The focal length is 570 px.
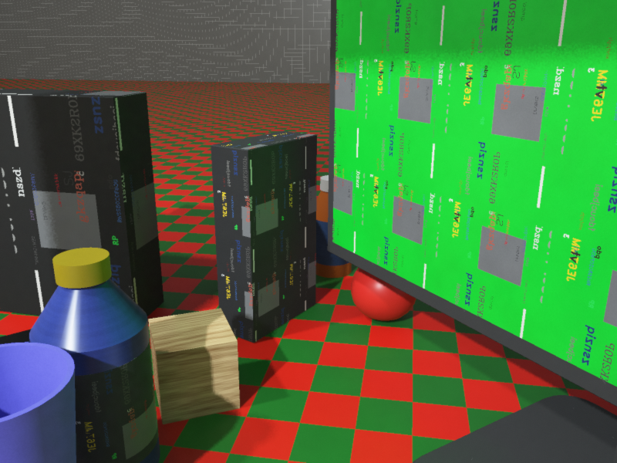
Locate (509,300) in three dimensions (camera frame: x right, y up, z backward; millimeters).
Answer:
(123, -42, -352)

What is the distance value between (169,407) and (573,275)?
0.906 feet

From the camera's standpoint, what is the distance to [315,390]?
44.4 cm

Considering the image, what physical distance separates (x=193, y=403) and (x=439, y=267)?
19.9cm

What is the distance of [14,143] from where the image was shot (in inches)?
20.09

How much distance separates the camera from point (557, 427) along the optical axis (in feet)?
1.270

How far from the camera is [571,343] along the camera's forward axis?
1.047 feet

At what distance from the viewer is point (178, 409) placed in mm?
405

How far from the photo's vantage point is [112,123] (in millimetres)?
483

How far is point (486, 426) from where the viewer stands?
1.272 feet

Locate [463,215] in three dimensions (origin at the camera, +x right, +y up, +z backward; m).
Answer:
(0.101, 0.010, -0.373)

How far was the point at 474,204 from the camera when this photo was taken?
1.193ft

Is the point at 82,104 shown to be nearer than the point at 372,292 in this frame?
Yes

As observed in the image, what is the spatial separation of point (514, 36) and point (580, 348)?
17.5cm

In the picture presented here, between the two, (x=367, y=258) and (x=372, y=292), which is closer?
(x=367, y=258)

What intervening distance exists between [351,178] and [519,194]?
0.168 m

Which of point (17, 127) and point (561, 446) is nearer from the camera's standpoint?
point (561, 446)
